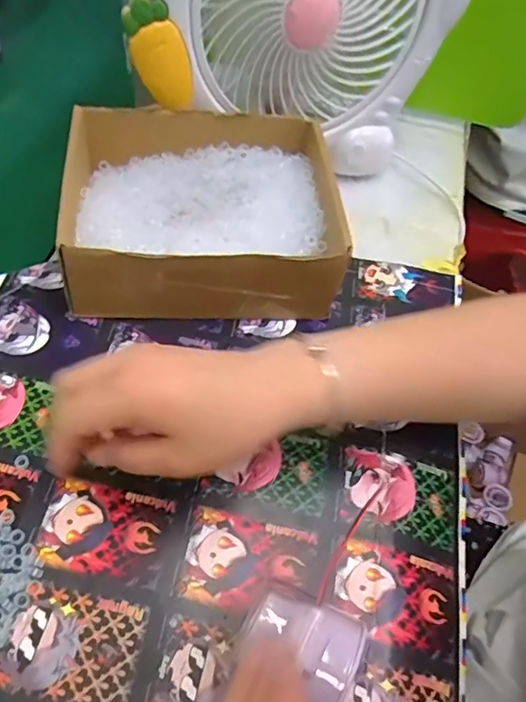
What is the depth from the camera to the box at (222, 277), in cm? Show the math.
Edge pixels: (56, 226), (349, 228)
Actual size across the view ≈ 24.1 cm
Apparent size = √((349 - 56)² + (228 - 226)²) = 293 px
Focal length ≈ 520 px
Depth = focal length · actual size / apparent size = 520 · 24.1 / 293 = 42.8 cm
